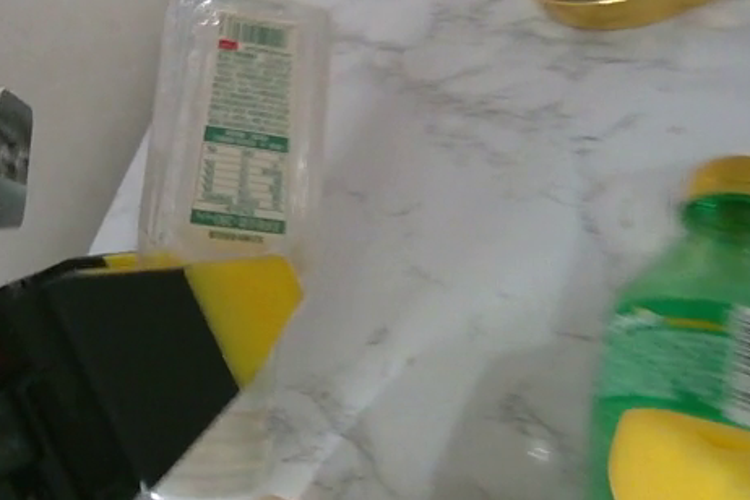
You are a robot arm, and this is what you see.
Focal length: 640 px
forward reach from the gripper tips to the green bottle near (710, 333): 7 centimetres
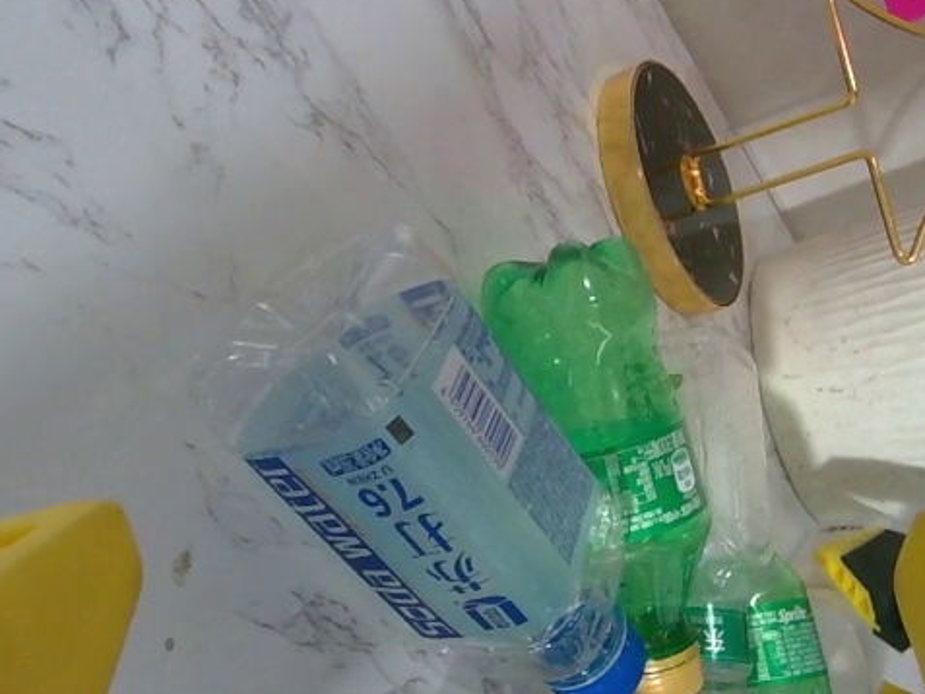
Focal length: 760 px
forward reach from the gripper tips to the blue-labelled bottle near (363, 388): 6 centimetres
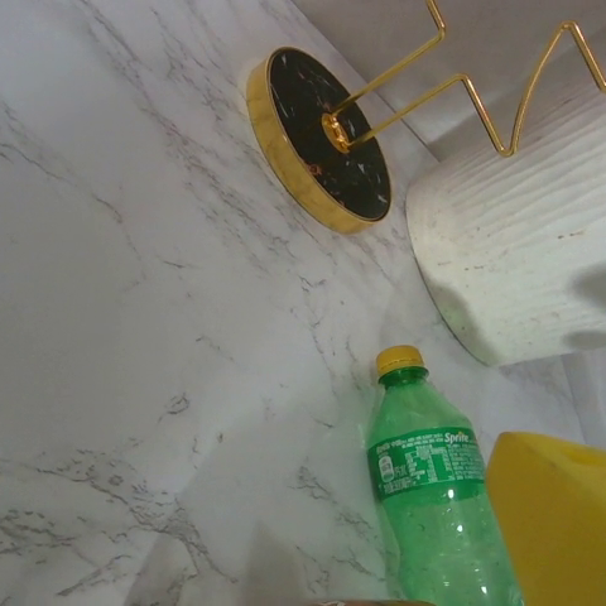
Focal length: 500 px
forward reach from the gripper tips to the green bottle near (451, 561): 9 centimetres
